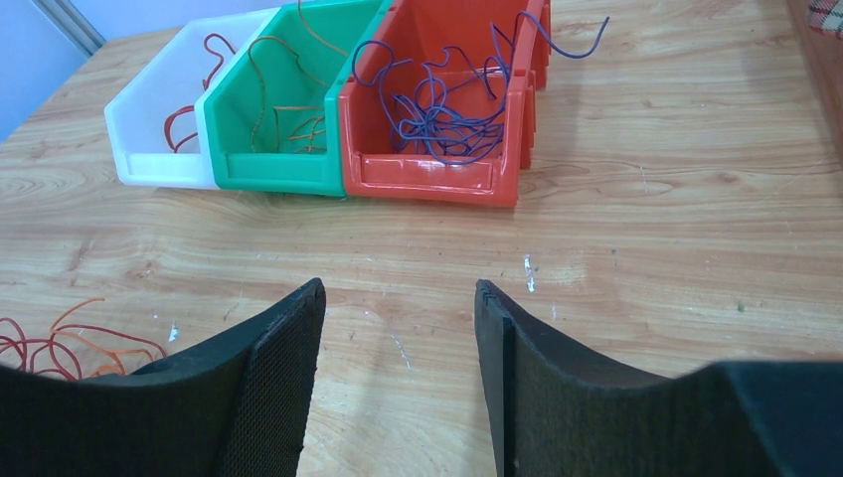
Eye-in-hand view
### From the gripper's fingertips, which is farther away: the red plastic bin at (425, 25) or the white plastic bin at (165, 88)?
white plastic bin

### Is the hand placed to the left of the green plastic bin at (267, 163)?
No.

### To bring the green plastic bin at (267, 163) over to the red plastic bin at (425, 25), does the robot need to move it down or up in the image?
up

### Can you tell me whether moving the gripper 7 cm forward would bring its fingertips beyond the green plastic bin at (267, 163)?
No.

